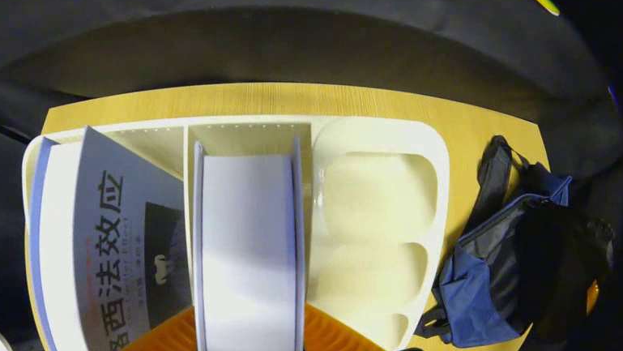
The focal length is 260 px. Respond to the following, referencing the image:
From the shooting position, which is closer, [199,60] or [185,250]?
[185,250]

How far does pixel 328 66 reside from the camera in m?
0.336

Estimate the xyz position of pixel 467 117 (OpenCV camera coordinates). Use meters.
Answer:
(0.323, -0.134, 0.441)

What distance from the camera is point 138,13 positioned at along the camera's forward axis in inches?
6.82

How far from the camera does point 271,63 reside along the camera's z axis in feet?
1.050

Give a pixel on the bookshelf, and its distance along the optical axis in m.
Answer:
[385,141], 0.171 m

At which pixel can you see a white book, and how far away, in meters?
(249, 287), 0.087 meters

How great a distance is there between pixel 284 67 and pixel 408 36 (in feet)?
0.592

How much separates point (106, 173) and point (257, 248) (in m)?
0.084

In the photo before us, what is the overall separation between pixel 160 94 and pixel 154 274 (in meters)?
0.338

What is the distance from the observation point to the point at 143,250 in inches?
4.86

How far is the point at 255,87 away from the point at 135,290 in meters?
0.351

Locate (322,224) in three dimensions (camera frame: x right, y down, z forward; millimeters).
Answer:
(7, 35, 161)

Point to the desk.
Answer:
[490,117]

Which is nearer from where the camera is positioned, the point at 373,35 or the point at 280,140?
the point at 280,140

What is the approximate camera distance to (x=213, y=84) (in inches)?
14.14

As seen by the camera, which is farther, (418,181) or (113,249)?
(418,181)

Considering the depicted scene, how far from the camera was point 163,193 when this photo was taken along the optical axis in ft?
0.532

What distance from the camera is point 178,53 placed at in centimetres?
26.3

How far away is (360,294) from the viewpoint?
0.169m
